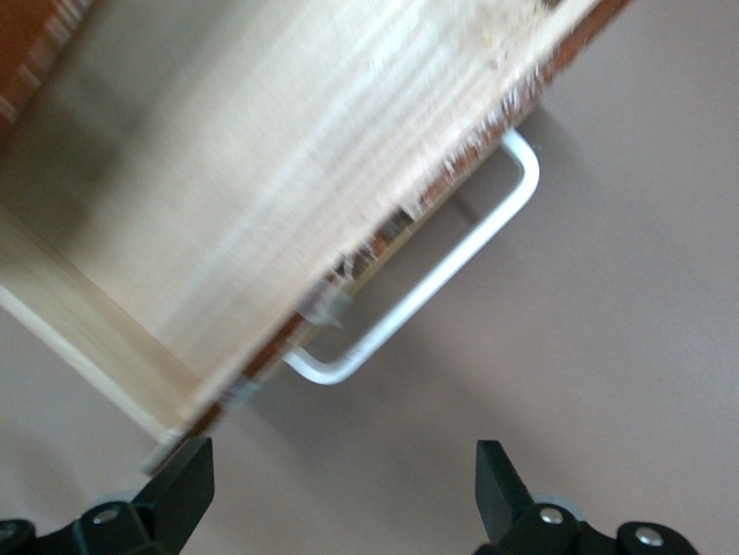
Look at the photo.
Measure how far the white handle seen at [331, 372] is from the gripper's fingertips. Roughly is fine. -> It's 9 centimetres.
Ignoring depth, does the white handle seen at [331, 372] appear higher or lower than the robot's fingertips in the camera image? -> The white handle seen at [331, 372] is higher in the camera image.
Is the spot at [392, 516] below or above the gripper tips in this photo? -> The spot at [392, 516] appears below the gripper tips in the photo.
